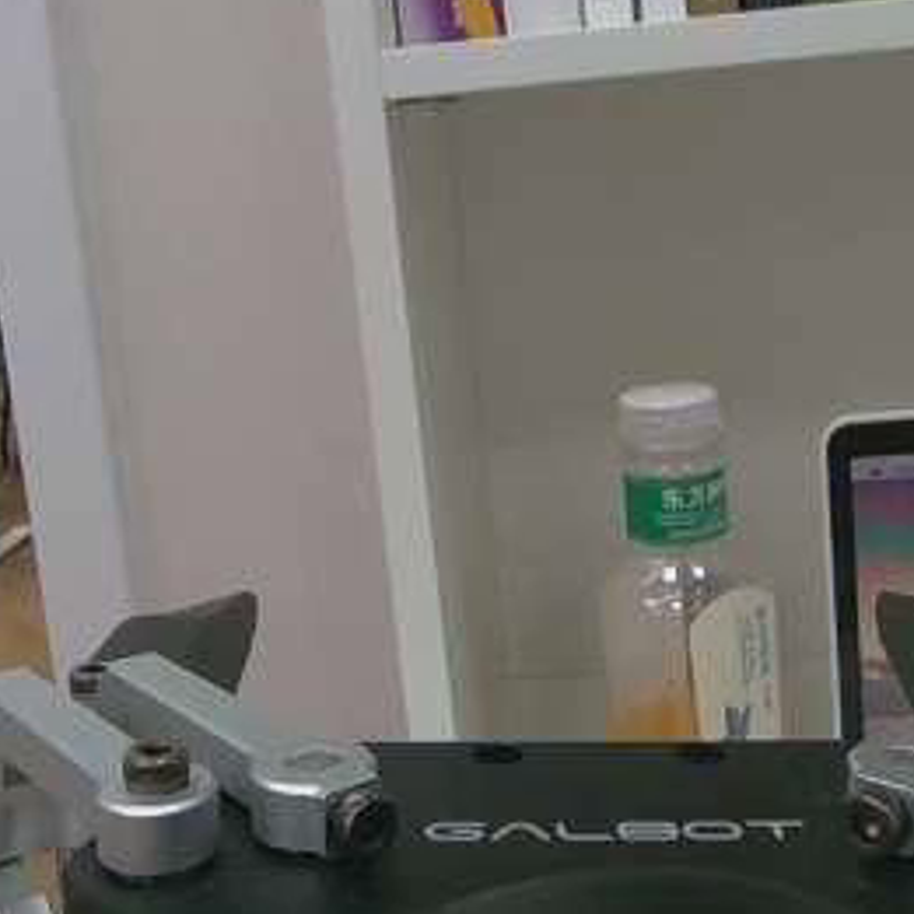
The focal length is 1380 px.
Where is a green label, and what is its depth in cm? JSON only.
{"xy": [670, 513], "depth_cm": 53.3}
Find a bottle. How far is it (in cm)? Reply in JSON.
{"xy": [691, 670], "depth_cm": 52.7}
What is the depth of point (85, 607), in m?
0.792
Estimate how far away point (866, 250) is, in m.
0.735
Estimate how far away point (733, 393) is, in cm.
75.1
